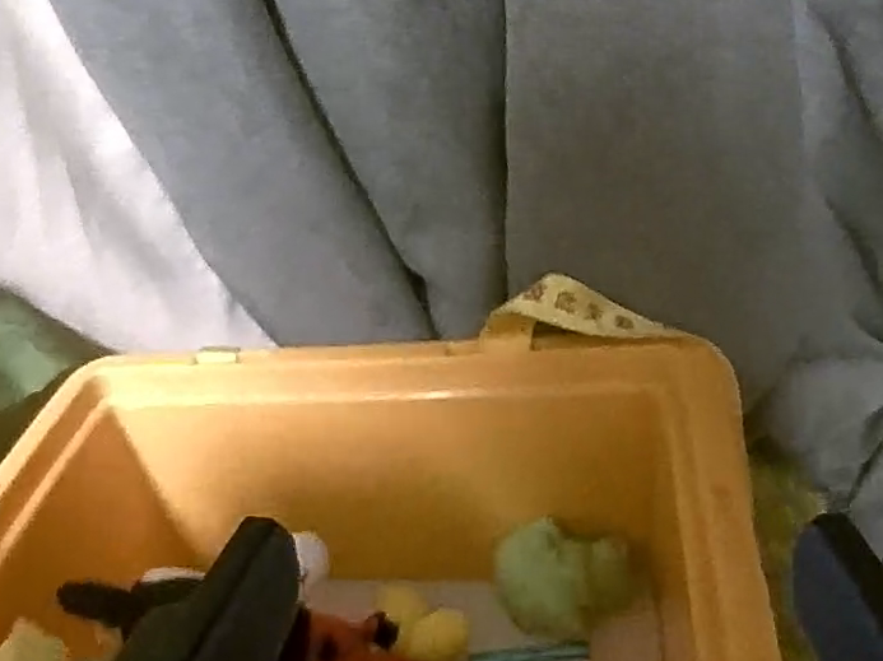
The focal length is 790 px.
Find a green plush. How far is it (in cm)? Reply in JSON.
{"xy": [556, 581], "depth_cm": 33.4}
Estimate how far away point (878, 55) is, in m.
0.297
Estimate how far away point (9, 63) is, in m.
0.334
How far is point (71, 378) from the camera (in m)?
0.329
